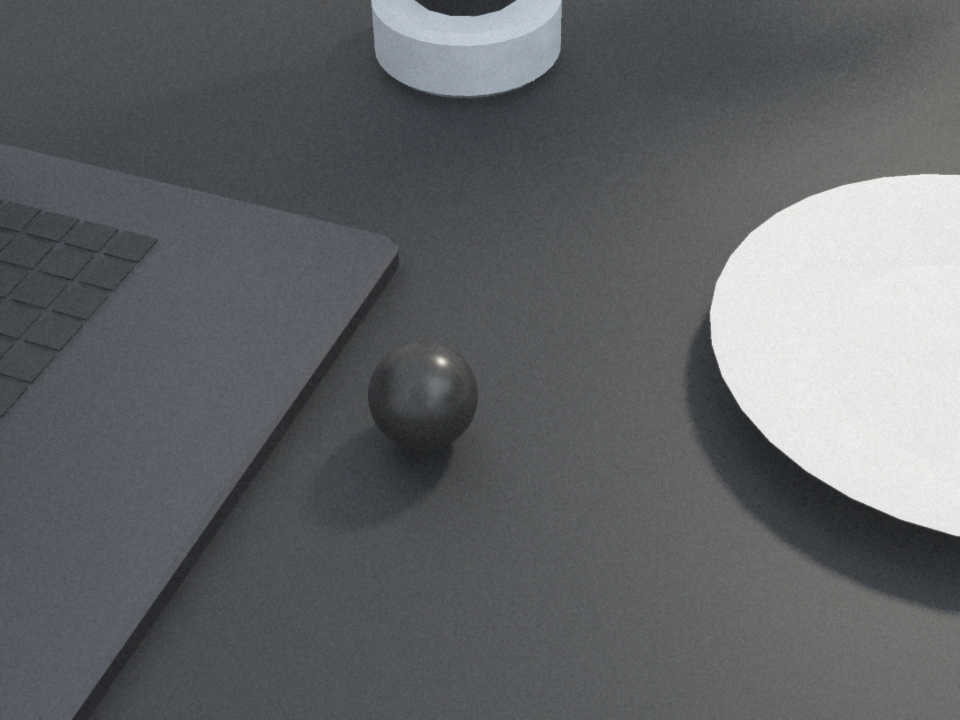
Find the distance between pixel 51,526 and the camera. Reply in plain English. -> Close to 53.6 centimeters.
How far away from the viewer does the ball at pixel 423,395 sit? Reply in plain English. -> Close to 54.9 centimeters.
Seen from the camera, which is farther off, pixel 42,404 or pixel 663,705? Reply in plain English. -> It's pixel 42,404.
